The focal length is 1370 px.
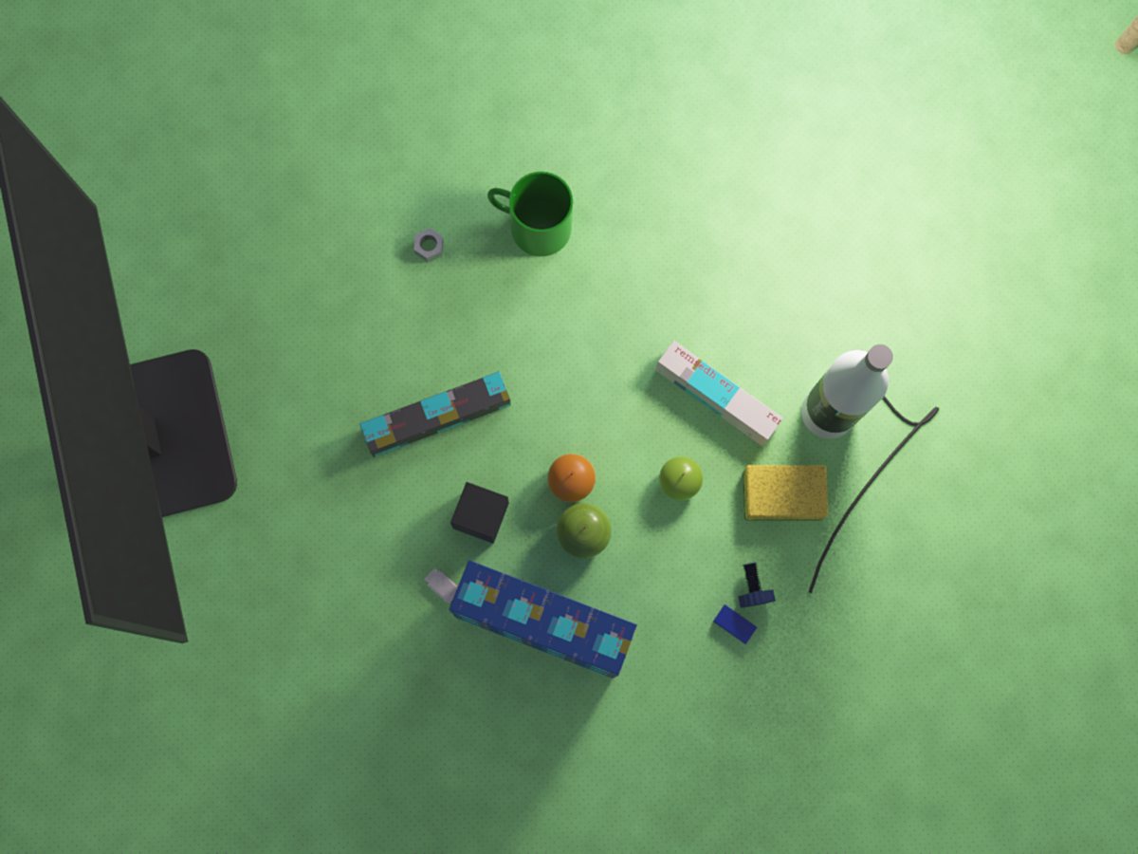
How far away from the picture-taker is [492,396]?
6.097ft

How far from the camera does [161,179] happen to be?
6.414 ft

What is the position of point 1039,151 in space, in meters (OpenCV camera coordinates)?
(0.686, -0.401, 1.989)

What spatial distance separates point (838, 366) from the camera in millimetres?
1706

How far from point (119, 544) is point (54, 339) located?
9.18 inches

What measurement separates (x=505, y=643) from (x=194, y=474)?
0.481m

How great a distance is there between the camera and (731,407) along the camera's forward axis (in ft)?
6.079

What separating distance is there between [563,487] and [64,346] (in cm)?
65.7

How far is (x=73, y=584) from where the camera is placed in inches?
72.18

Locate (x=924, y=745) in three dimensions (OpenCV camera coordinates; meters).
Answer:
(0.471, 0.422, 1.810)

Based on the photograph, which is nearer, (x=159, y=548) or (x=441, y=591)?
(x=159, y=548)

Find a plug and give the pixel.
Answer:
[441,584]

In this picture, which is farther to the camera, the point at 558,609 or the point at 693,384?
the point at 693,384

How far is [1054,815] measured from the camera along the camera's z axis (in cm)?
179.4

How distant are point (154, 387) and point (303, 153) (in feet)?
1.309

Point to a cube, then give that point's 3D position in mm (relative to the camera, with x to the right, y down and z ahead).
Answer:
(480, 512), at (-117, 113, 1804)

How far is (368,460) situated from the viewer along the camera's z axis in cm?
187.6

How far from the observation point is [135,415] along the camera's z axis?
1.728 m
